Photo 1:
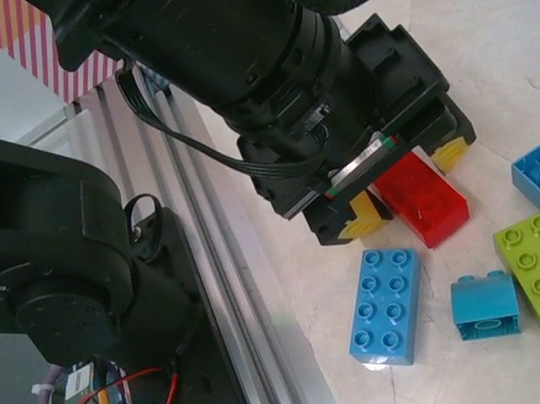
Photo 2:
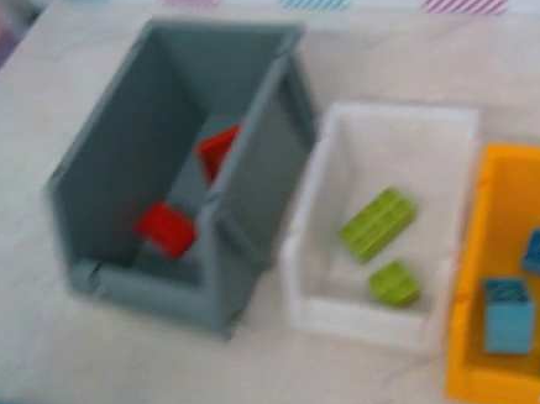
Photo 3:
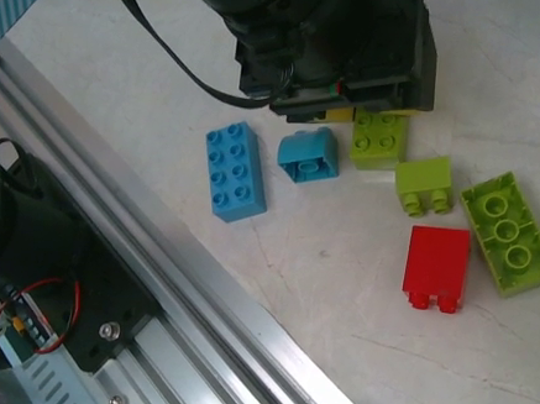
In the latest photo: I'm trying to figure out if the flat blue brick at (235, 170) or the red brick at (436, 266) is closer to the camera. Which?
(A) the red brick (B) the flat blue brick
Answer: A
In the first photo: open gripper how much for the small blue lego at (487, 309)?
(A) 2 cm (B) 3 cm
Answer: B
